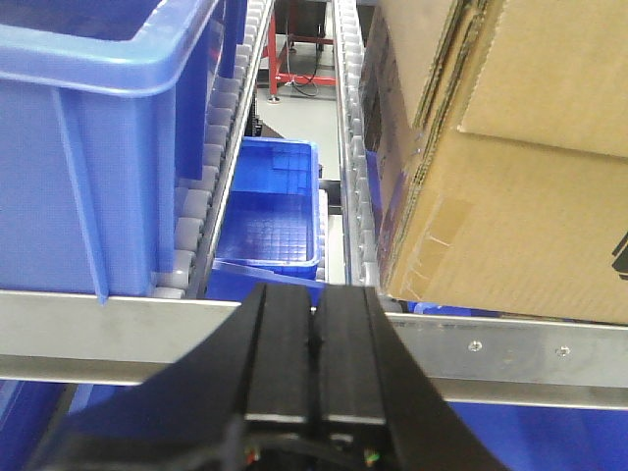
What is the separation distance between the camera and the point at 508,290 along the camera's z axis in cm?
31.4

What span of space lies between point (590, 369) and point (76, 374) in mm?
364

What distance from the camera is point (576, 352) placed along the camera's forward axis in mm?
342

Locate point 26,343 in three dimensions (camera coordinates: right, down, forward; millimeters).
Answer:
(-190, 90, 335)

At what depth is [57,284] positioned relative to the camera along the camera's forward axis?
0.313 meters

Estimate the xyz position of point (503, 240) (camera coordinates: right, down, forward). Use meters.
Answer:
(0.118, 0.016, 0.287)

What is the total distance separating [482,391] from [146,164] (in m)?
0.296

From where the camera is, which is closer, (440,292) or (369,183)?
(440,292)

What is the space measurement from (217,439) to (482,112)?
202 millimetres

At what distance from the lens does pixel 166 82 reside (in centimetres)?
22.7

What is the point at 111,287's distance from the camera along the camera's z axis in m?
0.307

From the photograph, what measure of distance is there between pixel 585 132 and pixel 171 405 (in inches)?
8.86

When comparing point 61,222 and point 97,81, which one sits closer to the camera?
point 97,81

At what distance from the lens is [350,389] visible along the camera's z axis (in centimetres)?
7.9

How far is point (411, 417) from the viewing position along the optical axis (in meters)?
0.071

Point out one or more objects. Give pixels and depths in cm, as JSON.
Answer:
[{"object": "box", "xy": [510, 196], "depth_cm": 26.5}, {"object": "rail", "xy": [510, 347], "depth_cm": 33.7}]

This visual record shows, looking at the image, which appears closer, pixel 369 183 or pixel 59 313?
pixel 59 313

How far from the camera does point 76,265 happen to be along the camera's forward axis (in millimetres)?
301
